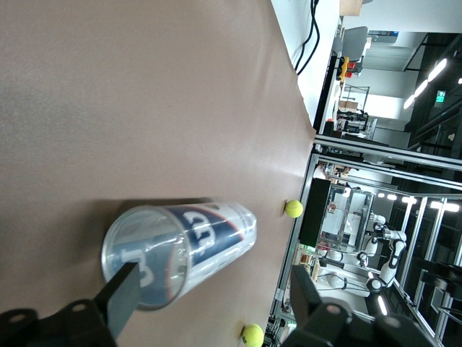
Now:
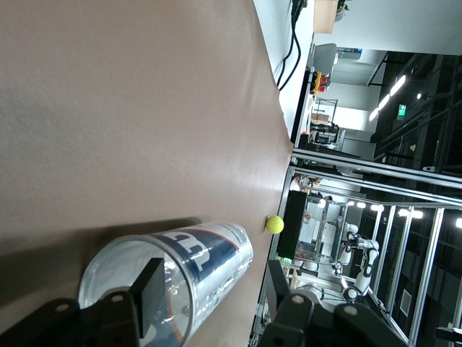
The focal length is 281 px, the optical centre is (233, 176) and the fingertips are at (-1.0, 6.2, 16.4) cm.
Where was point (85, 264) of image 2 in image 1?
[107, 225]
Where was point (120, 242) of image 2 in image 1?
[137, 210]
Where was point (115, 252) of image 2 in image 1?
[133, 215]
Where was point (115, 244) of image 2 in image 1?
[133, 212]
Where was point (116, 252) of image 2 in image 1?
[133, 215]
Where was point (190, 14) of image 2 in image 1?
[199, 2]
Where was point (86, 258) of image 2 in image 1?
[109, 220]
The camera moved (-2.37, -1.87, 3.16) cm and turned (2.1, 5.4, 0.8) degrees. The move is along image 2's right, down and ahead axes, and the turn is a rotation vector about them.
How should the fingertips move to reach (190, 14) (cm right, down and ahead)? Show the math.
Match in image 1: (199, 2)
Lens distortion: small
Without the rotation = (199, 2) rotated by (-2.1, -5.4, -0.8) degrees = (170, 14)
Shift in x = 170 - 190 = -20 px
Pixels from centre = 170 - 233 = -63 px
Depth = (focal length * move right - pixels from centre * move ahead) / shift = (281 * (-2.37) - (-63) * 3.16) / (-20) = (-665.97 - (-199.08)) / (-20) = -466.89 / (-20) = 23.3 cm
Right of the camera ≈ -3.6 cm
Down from the camera ≈ -13.6 cm
Offset = (right, down, depth) - fingertips = (-3.6, -13.6, 23.3) - (-1.0, 6.2, 16.4) = (-2.6, -19.8, 6.9) cm
Would closing now pinch that exact spot? no
